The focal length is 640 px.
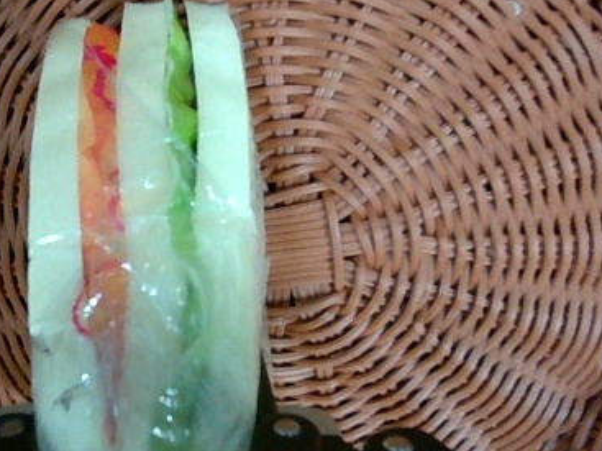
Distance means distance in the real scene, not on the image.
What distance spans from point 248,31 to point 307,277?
0.074 m

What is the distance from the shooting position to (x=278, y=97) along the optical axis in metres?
0.178

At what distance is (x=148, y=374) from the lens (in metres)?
0.115

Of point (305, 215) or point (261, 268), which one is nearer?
point (261, 268)

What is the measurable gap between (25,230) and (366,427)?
0.378 ft

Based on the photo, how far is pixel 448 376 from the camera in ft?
0.673

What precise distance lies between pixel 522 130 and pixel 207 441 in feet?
0.401

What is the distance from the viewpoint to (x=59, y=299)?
11.5 cm

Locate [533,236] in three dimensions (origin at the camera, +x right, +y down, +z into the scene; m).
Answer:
(0.066, 0.003, 0.194)

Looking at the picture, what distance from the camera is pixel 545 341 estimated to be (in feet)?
0.670

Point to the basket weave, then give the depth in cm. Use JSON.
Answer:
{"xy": [463, 181], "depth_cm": 18.9}

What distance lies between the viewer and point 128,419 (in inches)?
4.47

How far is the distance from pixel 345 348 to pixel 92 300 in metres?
0.103

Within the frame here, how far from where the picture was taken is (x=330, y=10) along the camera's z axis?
0.174 m

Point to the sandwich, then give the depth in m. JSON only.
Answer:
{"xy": [141, 261], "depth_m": 0.118}

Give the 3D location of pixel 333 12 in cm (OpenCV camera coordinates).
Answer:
(0.9, -5.9, 17.4)

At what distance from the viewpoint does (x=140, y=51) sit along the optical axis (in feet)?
0.441

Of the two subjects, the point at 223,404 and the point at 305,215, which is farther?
the point at 305,215
